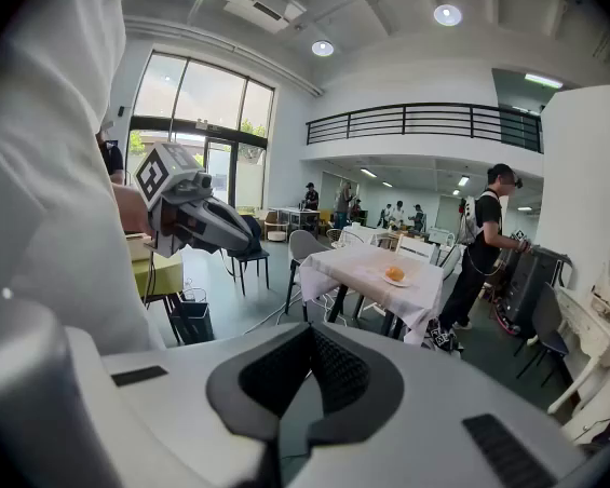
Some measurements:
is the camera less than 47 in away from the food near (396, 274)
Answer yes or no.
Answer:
Yes
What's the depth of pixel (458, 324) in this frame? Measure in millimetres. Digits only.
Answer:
1210
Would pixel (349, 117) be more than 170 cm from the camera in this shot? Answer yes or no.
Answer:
Yes
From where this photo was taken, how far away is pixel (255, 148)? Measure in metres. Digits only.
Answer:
4.23
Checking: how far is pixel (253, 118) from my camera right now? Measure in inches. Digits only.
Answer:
150
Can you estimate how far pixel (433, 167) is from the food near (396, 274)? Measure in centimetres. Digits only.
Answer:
447
